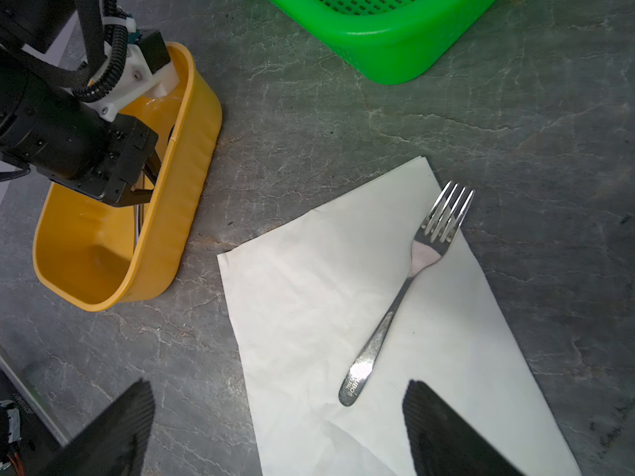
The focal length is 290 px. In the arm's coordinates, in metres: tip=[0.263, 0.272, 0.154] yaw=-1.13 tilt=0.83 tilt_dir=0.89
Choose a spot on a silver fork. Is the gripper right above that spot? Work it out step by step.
Silver fork: pixel (439, 226)
Going straight down, the gripper lands at: (354, 350)
Error right in the picture ≈ 0.066 m
Error up in the picture ≈ 0.081 m
Picture right, in the arm's axes = (cos(yaw), sin(yaw)) = (cos(-1.13), sin(-1.13)) = (0.427, -0.904)
Picture up, in the arm's axes = (-sin(yaw), cos(yaw)) = (0.904, 0.427)
Move = error right × picture right + error up × picture up = 0.066 × (0.427, -0.904) + 0.081 × (0.904, 0.427) = (0.101, -0.025) m
New position = tip + move = (0.263, 0.272) + (0.101, -0.025) = (0.364, 0.247) m
Length of the move = √(0.101² + (-0.025)²) = 0.104 m
Lined up (within 0.02 m)? 0.104 ≥ 0.02, so no
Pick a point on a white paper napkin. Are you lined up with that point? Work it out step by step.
White paper napkin: pixel (312, 279)
Going straight down, the gripper lands at: (354, 350)
Error right in the picture ≈ -0.031 m
Error up in the picture ≈ 0.050 m
Picture right, in the arm's axes = (cos(yaw), sin(yaw)) = (cos(-1.13), sin(-1.13)) = (0.427, -0.904)
Picture up, in the arm's axes = (-sin(yaw), cos(yaw)) = (0.904, 0.427)
Move = error right × picture right + error up × picture up = -0.031 × (0.427, -0.904) + 0.050 × (0.904, 0.427) = (0.032, 0.049) m
New position = tip + move = (0.263, 0.272) + (0.032, 0.049) = (0.295, 0.321) m
Length of the move = √(0.032² + 0.049²) = 0.059 m
Lined up (within 0.02 m)? 0.059 ≥ 0.02, so no
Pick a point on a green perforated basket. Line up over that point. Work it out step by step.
Green perforated basket: pixel (390, 24)
Going straight down, the gripper lands at: (354, 350)
Error right in the picture ≈ 0.048 m
Error up in the picture ≈ 0.163 m
Picture right, in the arm's axes = (cos(yaw), sin(yaw)) = (cos(-1.13), sin(-1.13)) = (0.427, -0.904)
Picture up, in the arm's axes = (-sin(yaw), cos(yaw)) = (0.904, 0.427)
Move = error right × picture right + error up × picture up = 0.048 × (0.427, -0.904) + 0.163 × (0.904, 0.427) = (0.168, 0.026) m
New position = tip + move = (0.263, 0.272) + (0.168, 0.026) = (0.431, 0.298) m
Length of the move = √(0.168² + 0.026²) = 0.170 m
Lined up before moving (within 0.02 m)? 0.170 ≥ 0.02, so no
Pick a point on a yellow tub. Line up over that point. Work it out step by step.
Yellow tub: pixel (91, 266)
Going straight down, the gripper lands at: (354, 350)
Error right in the picture ≈ -0.290 m
Error up in the picture ≈ 0.074 m
Picture right, in the arm's axes = (cos(yaw), sin(yaw)) = (cos(-1.13), sin(-1.13)) = (0.427, -0.904)
Picture up, in the arm's axes = (-sin(yaw), cos(yaw)) = (0.904, 0.427)
Move = error right × picture right + error up × picture up = -0.290 × (0.427, -0.904) + 0.074 × (0.904, 0.427) = (-0.057, 0.294) m
New position = tip + move = (0.263, 0.272) + (-0.057, 0.294) = (0.206, 0.566) m
Length of the move = √((-0.057)² + 0.294²) = 0.299 m
Lined up before moving (within 0.02 m)? 0.299 ≥ 0.02, so no
